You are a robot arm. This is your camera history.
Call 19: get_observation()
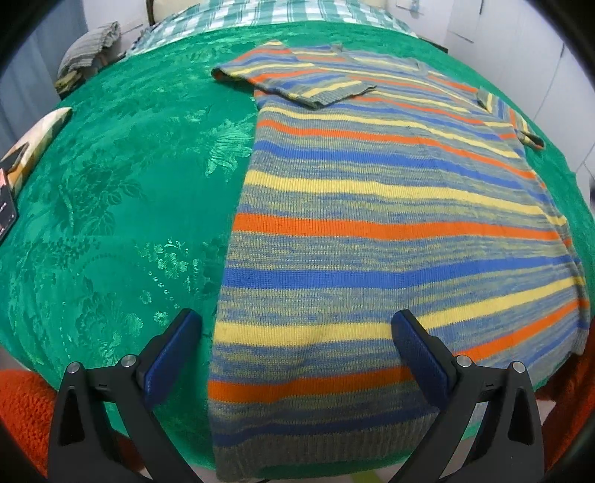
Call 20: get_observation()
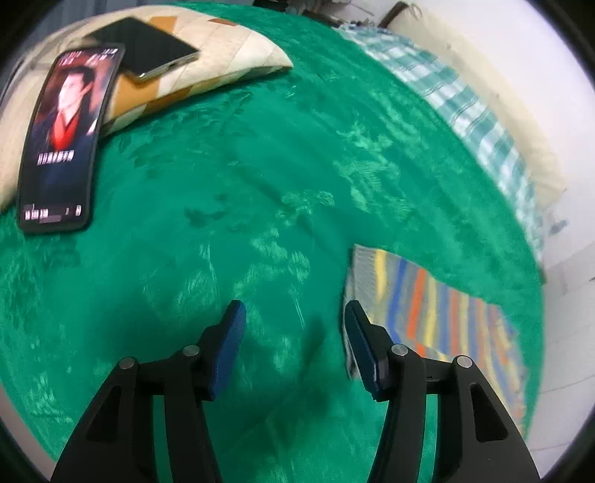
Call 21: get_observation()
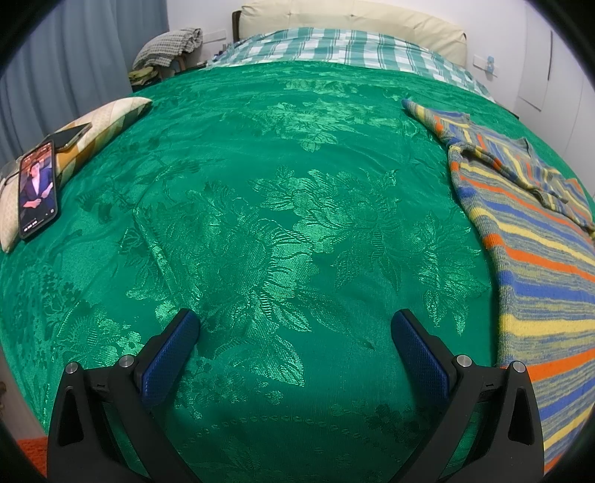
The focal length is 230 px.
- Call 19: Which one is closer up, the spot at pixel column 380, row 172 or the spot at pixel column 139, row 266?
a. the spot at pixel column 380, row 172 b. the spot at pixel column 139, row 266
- b.
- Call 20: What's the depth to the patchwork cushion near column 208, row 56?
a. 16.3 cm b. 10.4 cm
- a.
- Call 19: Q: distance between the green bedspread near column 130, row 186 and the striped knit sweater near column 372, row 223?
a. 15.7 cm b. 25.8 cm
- a.
